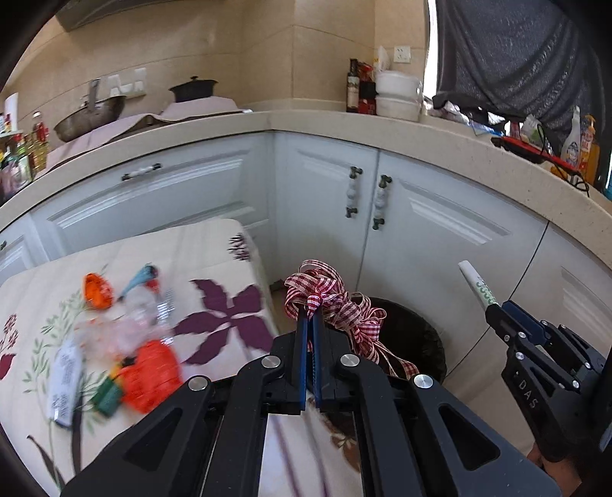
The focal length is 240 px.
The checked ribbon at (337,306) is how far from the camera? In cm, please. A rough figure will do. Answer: About 12 centimeters from the camera.
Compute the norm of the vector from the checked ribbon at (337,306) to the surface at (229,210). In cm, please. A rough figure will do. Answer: 68 centimeters
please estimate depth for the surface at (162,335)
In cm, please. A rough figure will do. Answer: That's 15 centimeters.
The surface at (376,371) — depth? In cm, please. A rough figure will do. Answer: 7 centimeters or so.
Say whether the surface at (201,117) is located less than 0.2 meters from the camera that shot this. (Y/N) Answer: N
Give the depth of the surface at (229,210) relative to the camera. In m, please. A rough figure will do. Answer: The surface at (229,210) sits about 0.72 meters away.
